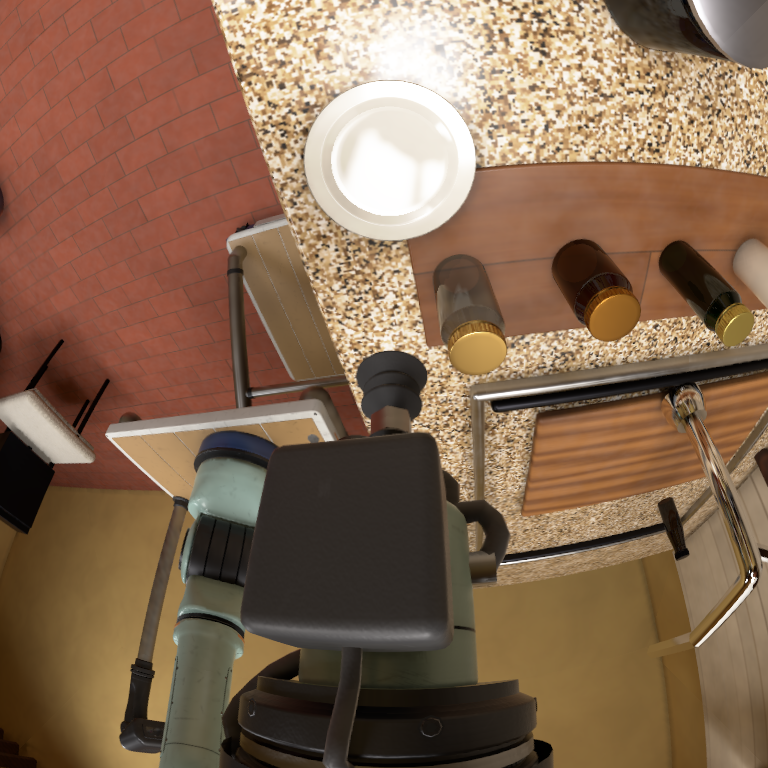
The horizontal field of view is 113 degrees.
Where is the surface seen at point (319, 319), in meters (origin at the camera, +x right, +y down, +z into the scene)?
(-0.245, -0.245, 1.454)

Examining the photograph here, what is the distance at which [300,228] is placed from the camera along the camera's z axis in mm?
379

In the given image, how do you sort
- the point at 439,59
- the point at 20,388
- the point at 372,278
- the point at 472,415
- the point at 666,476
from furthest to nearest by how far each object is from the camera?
the point at 20,388 → the point at 666,476 → the point at 472,415 → the point at 372,278 → the point at 439,59

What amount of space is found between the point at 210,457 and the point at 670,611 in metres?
2.217

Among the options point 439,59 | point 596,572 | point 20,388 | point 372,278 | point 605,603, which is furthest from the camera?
point 20,388

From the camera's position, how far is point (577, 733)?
1246mm

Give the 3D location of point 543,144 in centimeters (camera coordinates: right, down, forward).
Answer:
(15.3, -23.0, 30.3)

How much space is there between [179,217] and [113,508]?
2990 millimetres

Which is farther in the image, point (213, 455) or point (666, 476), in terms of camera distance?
point (666, 476)

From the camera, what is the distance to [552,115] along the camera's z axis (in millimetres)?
280

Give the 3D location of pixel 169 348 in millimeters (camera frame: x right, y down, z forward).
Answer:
(-1081, -179, 1752)

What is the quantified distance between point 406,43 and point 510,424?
0.546 m

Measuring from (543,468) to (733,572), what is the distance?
3.335 ft

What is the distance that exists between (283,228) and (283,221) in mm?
24

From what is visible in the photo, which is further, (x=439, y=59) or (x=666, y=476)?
(x=666, y=476)

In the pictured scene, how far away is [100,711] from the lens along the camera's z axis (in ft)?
5.140

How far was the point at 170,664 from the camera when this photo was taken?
1869mm

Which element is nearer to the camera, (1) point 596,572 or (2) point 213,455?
(2) point 213,455

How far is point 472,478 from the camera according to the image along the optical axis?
73.7cm

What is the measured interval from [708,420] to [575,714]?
6.065 feet

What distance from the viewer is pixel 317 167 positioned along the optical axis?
0.321m

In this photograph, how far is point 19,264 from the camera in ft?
4.313

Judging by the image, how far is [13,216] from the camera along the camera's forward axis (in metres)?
1.123
